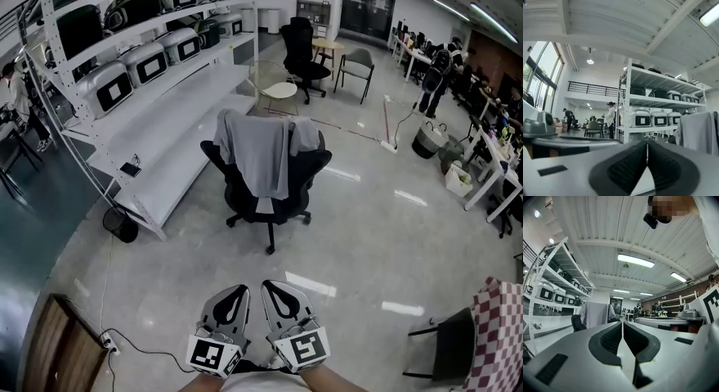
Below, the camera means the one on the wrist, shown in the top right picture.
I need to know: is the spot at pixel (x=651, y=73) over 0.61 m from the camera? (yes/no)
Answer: yes
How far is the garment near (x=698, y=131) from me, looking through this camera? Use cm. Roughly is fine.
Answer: 33 cm
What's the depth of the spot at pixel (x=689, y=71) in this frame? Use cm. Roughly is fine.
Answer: 233 cm
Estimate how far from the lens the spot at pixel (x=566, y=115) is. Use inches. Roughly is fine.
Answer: 228 in
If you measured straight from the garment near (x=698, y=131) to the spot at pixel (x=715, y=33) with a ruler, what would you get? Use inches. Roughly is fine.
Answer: 93 in
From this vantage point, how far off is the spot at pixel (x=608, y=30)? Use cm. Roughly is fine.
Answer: 172 cm
